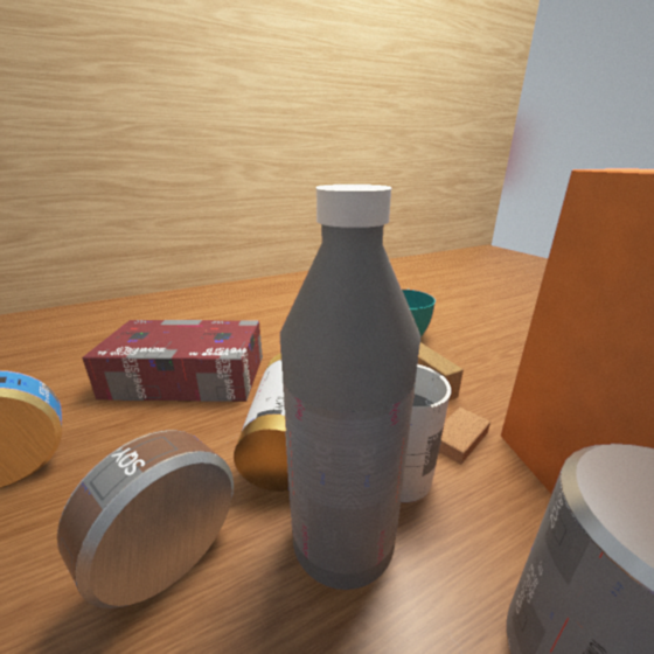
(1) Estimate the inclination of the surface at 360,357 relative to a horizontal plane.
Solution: 65°.
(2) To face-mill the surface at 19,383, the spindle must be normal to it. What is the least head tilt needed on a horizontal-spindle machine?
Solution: 50°.
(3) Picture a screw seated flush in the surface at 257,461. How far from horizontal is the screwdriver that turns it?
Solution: 0°.
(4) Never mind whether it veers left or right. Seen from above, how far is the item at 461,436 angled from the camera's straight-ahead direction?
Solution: 45°.
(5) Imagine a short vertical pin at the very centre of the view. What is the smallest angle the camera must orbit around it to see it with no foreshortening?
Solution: 25°.
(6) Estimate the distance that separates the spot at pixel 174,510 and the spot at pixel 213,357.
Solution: 6.6 in.
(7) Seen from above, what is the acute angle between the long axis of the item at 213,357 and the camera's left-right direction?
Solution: 1°.
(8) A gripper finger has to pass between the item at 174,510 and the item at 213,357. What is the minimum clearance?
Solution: 4.5 in.
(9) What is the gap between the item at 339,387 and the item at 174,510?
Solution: 1.4 in.
